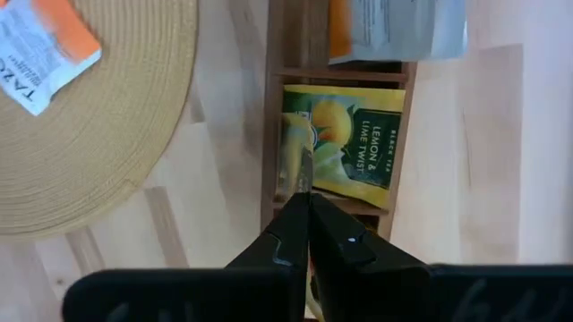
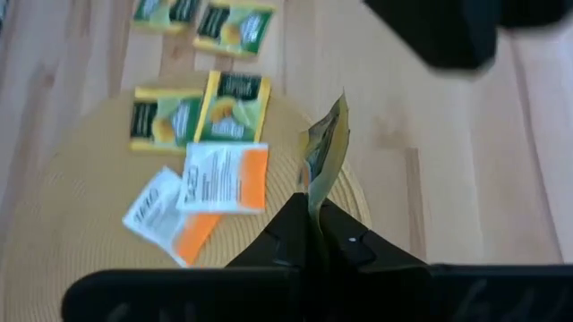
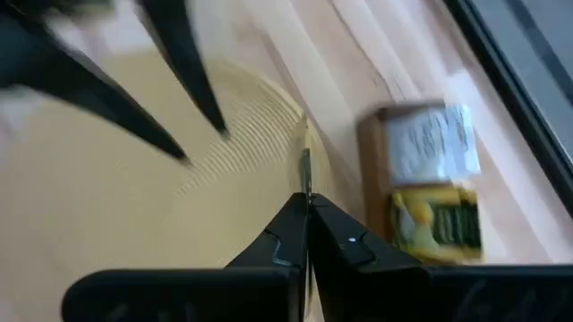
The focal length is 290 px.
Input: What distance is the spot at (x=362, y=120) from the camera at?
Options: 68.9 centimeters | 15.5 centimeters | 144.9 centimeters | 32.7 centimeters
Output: 32.7 centimeters
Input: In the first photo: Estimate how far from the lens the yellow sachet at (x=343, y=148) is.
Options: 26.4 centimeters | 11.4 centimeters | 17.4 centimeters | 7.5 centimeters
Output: 17.4 centimeters
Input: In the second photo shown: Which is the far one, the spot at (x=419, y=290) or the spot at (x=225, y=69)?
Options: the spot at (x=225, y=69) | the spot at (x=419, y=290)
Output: the spot at (x=225, y=69)
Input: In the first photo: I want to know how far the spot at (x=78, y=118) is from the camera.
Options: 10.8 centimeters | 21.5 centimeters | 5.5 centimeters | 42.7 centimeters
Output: 21.5 centimeters
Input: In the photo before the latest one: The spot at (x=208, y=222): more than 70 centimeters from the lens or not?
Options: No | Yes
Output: No
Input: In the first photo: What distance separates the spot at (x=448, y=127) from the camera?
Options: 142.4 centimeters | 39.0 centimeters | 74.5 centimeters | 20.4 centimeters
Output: 20.4 centimeters
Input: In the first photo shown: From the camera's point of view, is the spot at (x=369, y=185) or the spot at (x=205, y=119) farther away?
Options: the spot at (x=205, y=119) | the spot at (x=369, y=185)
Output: the spot at (x=205, y=119)
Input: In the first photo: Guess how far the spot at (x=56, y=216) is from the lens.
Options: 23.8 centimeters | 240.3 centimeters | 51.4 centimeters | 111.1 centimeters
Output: 23.8 centimeters
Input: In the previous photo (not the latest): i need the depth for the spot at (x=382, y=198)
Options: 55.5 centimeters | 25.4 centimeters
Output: 25.4 centimeters
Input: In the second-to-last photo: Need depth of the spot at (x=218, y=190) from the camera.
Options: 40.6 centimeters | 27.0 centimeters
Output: 27.0 centimeters
